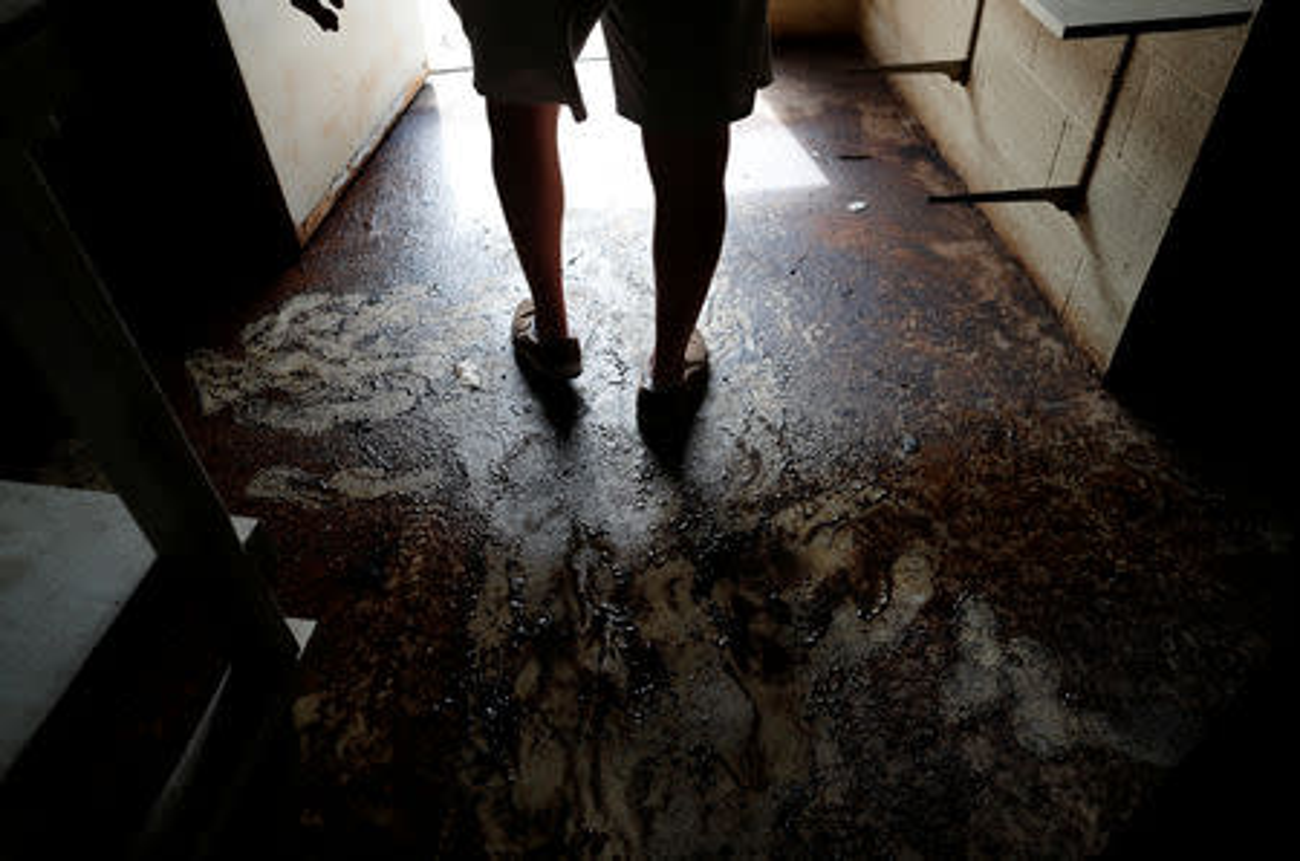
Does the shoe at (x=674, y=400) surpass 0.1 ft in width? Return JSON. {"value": true}
